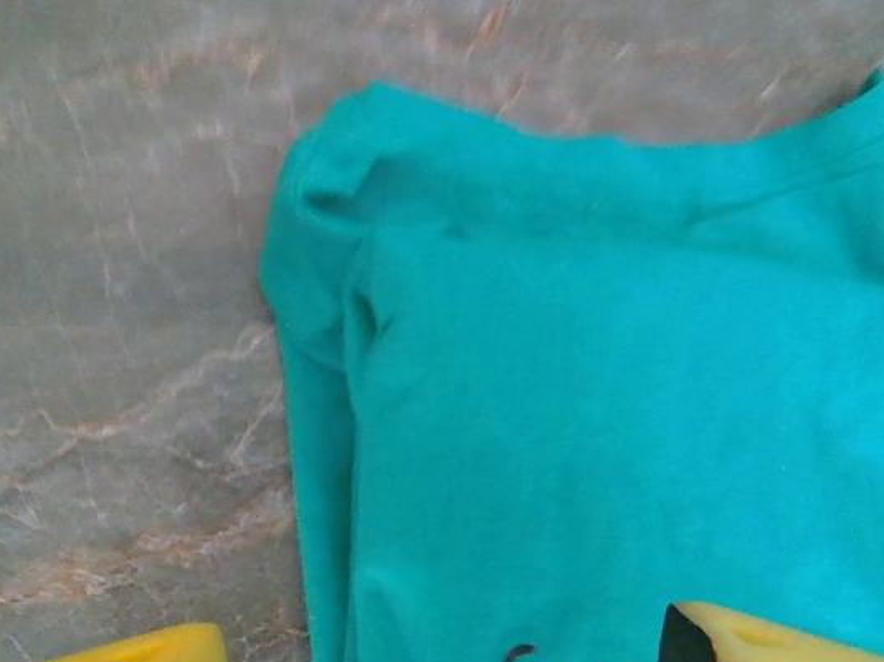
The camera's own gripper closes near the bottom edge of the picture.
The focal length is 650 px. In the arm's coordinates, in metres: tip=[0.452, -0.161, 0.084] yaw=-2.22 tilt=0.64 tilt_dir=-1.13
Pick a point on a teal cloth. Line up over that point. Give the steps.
Teal cloth: pixel (608, 378)
Going straight down, the gripper lands at: (371, 584)
Error right in the picture ~ 0.050 m
Error up in the picture ~ 0.044 m
Picture right, in the arm's axes = (cos(yaw), sin(yaw)) = (cos(-2.22), sin(-2.22)) = (-0.605, -0.797)
Picture up, in the arm's axes = (-sin(yaw), cos(yaw)) = (0.797, -0.605)
Move = error right * picture right + error up * picture up = 0.050 * (-0.605, -0.797) + 0.044 * (0.797, -0.605) = (0.005, -0.066) m
New position = tip + move = (0.452, -0.161) + (0.005, -0.066) = (0.457, -0.227) m
Distance to move = sqrt(0.005**2 + (-0.066)**2) = 0.066 m
Lined up before the move (within 0.02 m)? 0.066 >= 0.02, so no
